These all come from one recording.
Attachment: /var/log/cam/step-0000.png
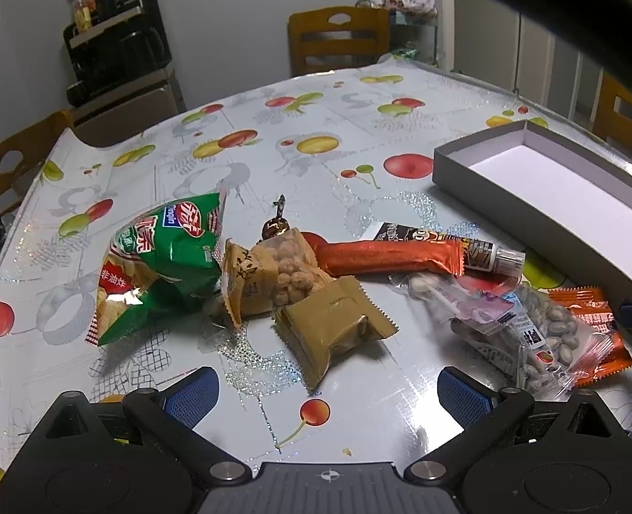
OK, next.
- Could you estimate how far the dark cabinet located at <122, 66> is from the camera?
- 40.4 inches.
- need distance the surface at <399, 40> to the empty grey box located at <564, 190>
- 54.0 inches.
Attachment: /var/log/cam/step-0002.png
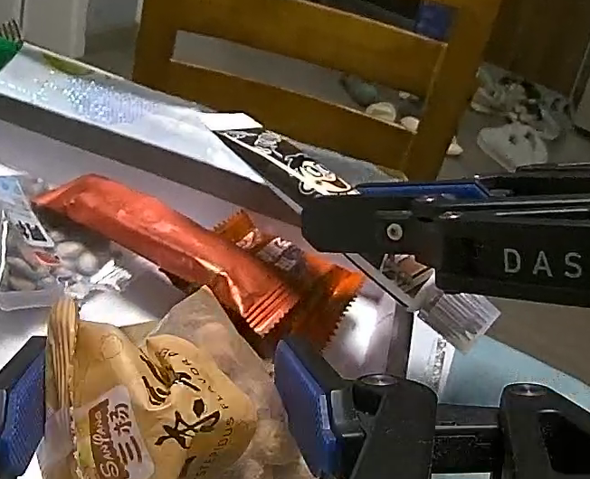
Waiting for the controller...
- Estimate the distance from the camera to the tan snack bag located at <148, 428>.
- 4.6 inches.
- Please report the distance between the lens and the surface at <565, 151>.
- 117.8 inches.
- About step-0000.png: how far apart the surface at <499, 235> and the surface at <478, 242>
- 2.0 inches.
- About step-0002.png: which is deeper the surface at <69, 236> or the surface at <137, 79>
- The surface at <137, 79>.
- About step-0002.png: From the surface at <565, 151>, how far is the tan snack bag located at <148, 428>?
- 125.4 inches.
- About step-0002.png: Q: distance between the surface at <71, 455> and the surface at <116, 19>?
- 111.4 inches.
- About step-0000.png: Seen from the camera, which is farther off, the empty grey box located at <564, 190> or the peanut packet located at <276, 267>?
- The empty grey box.
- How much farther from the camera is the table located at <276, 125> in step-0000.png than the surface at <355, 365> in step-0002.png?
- 9.7 inches.
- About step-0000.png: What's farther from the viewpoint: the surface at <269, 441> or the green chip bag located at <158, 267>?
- The green chip bag located at <158, 267>.
